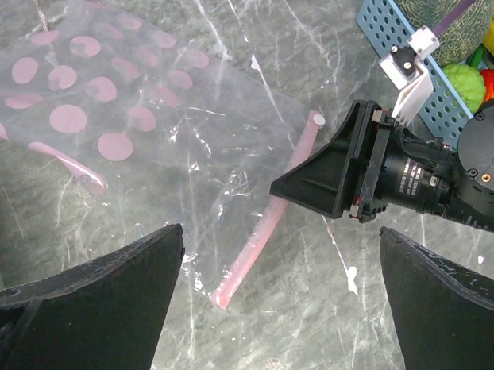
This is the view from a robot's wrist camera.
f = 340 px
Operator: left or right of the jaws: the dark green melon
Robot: right
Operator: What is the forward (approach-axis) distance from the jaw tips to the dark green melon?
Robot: 303 mm
